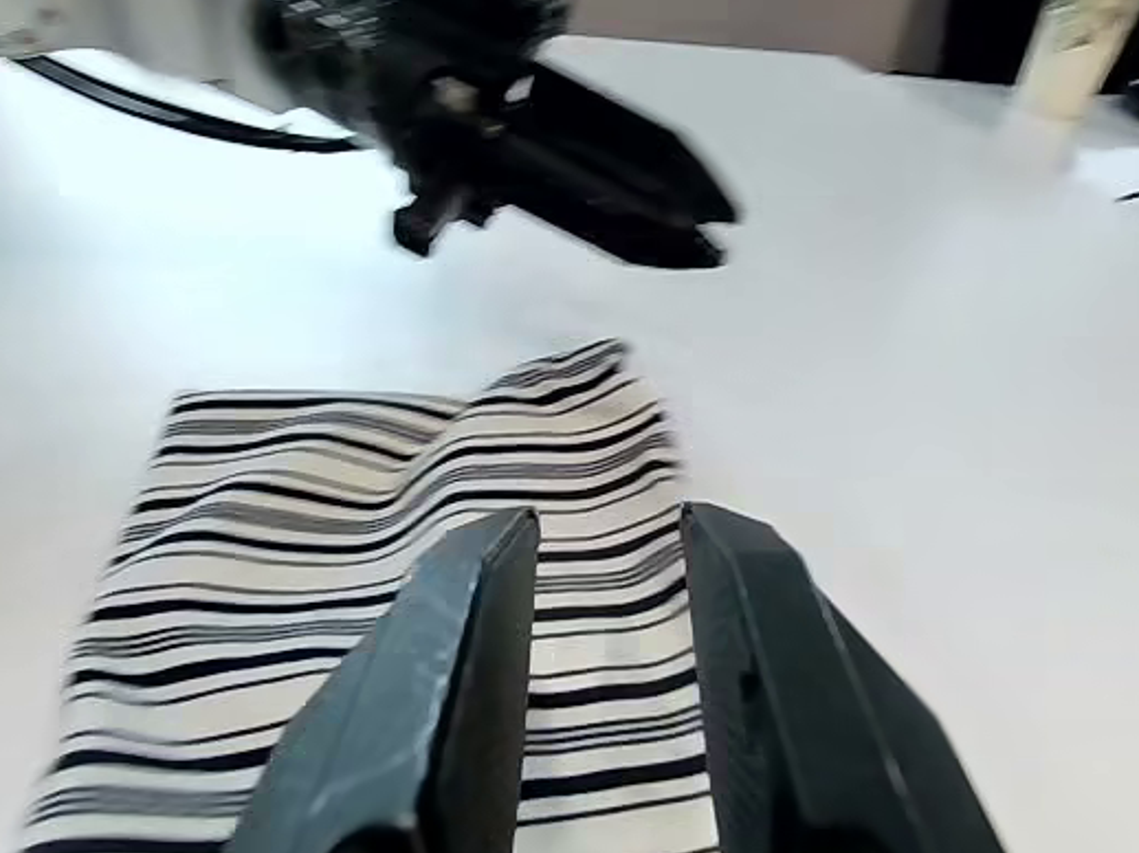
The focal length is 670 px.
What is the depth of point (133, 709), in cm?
15.8
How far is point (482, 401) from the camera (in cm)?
25.1
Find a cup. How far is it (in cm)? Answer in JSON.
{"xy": [1078, 14], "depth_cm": 64.9}
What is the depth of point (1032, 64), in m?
0.696
